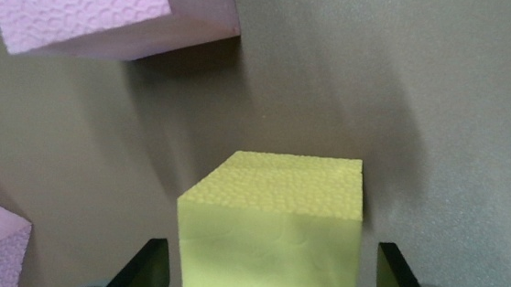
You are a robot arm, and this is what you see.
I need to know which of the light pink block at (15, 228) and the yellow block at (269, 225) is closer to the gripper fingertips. yellow block
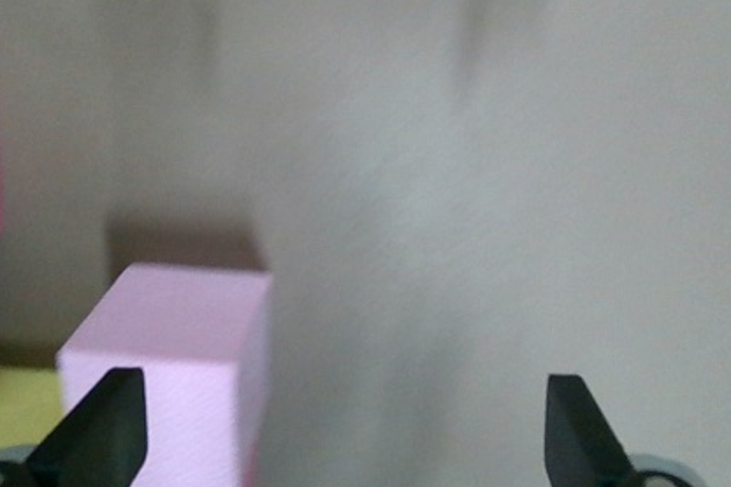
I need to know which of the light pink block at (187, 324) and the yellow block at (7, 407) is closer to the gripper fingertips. light pink block
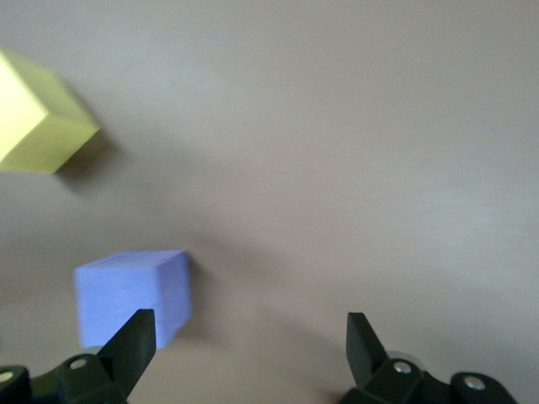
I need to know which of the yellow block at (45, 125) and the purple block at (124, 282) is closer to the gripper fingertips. purple block
